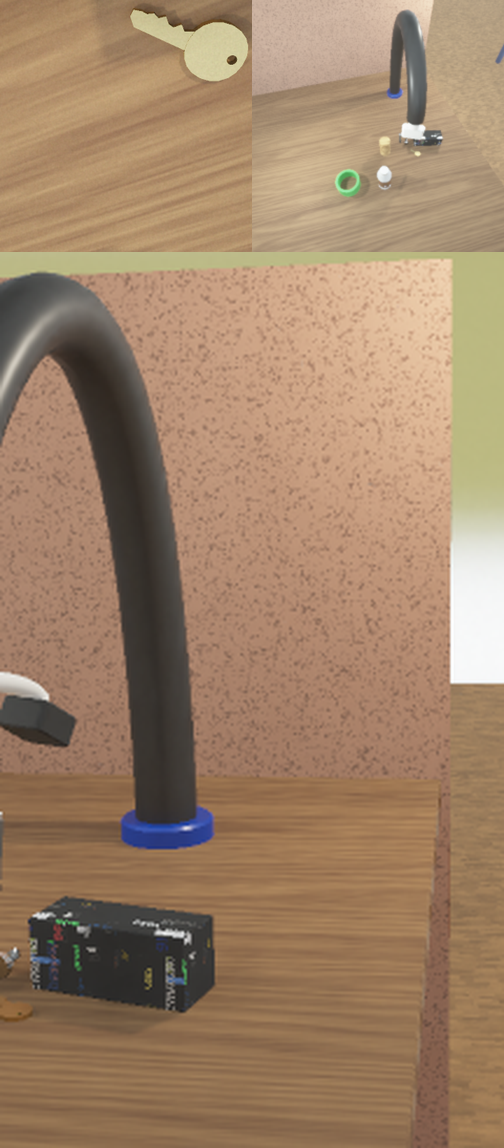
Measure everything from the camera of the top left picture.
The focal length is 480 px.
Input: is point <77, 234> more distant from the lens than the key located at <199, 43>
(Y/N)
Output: Y
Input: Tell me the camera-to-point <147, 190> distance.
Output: approximately 22.4 cm
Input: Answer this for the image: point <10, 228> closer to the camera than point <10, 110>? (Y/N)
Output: N
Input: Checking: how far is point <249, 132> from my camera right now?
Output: approximately 20.7 cm
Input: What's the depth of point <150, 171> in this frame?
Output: approximately 21.8 cm
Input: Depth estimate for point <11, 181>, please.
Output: approximately 22.1 cm
